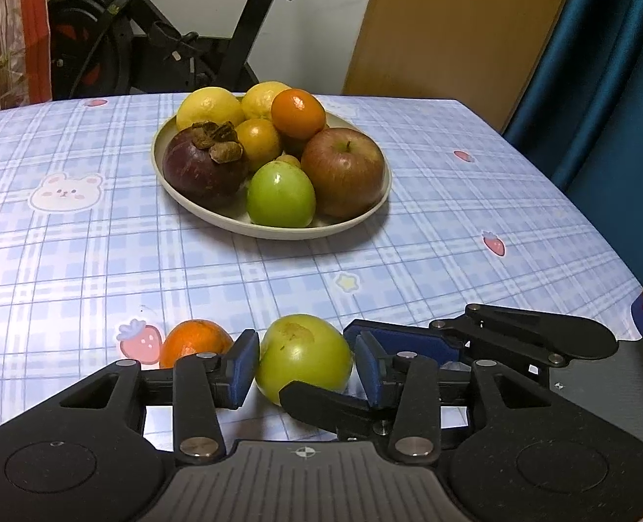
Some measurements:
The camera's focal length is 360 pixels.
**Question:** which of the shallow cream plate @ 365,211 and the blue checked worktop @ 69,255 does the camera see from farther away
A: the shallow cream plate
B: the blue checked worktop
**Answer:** A

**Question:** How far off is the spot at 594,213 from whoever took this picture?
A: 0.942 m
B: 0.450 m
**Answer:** B

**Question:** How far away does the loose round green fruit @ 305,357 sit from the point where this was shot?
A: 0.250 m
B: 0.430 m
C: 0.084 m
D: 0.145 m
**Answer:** D

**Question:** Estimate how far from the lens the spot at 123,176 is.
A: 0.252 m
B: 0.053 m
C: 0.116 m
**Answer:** A

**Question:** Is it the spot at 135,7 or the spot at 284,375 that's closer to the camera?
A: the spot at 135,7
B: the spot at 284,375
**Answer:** B

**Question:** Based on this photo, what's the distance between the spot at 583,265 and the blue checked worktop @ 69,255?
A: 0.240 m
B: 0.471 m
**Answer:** B

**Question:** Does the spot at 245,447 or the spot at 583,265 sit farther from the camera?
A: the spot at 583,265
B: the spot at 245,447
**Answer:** A

